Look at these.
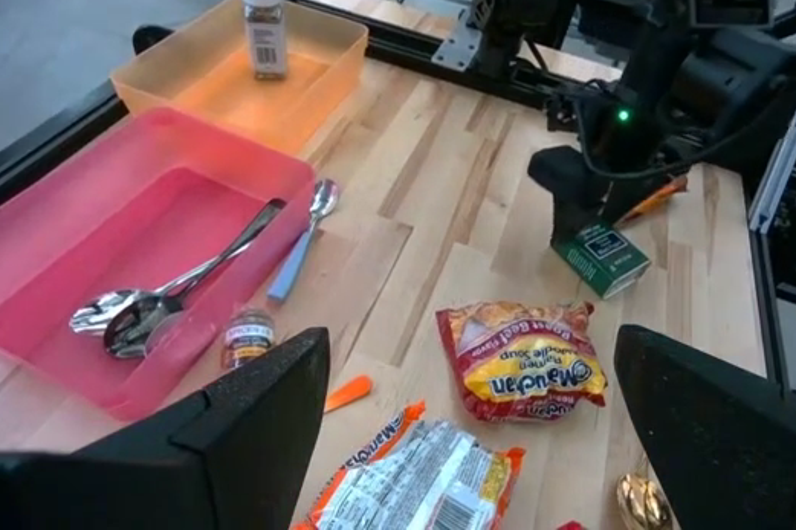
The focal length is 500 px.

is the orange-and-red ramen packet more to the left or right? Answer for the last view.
right
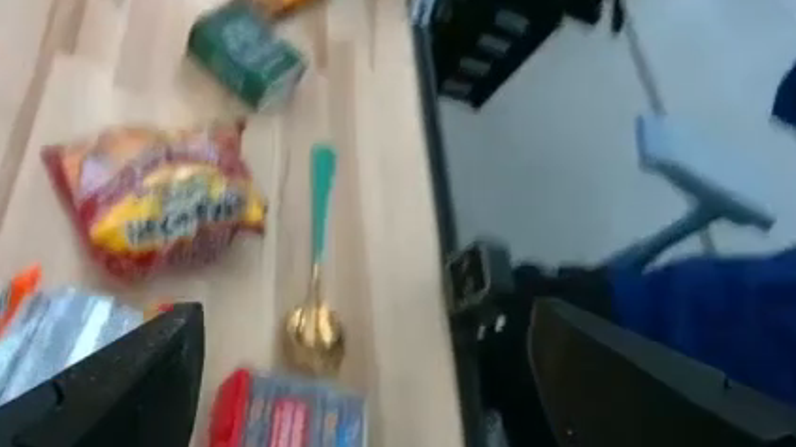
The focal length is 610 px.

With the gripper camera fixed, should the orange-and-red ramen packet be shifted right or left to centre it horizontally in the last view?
right
